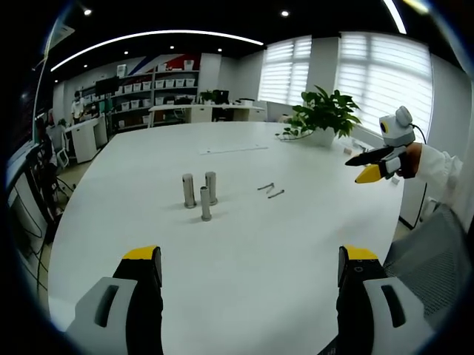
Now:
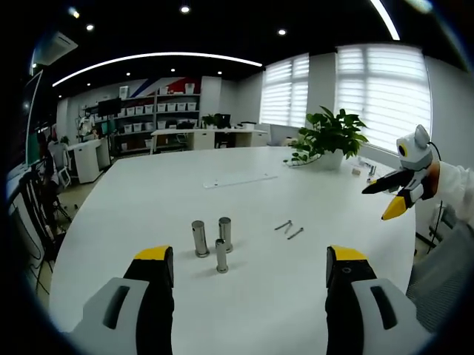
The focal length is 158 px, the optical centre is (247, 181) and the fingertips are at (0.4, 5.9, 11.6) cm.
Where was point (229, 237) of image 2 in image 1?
[214, 189]
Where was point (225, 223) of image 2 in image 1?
[211, 176]
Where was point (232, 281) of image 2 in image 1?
[215, 228]
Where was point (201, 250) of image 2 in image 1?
[190, 202]
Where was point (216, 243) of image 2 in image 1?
[201, 191]
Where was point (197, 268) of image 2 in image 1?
[185, 217]
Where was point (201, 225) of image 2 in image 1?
[190, 177]
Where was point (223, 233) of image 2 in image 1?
[208, 184]
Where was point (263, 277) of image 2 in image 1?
[242, 226]
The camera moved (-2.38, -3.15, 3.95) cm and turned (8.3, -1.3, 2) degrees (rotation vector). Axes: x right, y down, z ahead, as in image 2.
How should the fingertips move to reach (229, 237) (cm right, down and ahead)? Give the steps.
Match in image 1: (214, 189)
Lens distortion: too large to triangulate
Depth by eye: about 24.8 cm
Right of the camera: about -2.9 cm
Down from the camera: about 9.2 cm
Offset = (right, down, depth) - fingertips = (-2.9, 9.2, 24.8) - (0.4, 5.9, 11.6) = (-3.3, 3.3, 13.2) cm
Is that point where the fingertips would close? no
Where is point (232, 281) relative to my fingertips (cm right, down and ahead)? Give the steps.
Match in image 1: (215, 228)
Lens distortion: too large to triangulate
Depth by eye: about 19.8 cm
Right of the camera: about -2.2 cm
Down from the camera: about 14.8 cm
Offset = (right, down, depth) - fingertips = (-2.2, 14.8, 19.8) - (0.4, 5.9, 11.6) = (-2.6, 8.9, 8.2) cm
Is that point where the fingertips would close? no
